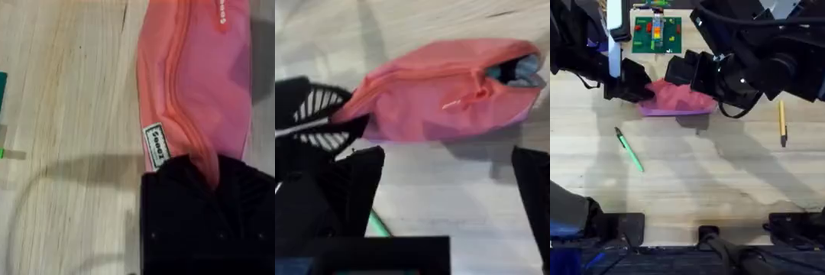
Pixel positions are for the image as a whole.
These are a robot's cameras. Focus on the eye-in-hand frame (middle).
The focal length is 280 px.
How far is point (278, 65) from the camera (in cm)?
41.4
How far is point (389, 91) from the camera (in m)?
0.27
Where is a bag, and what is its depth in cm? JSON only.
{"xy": [435, 95], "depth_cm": 25.2}
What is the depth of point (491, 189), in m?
0.33
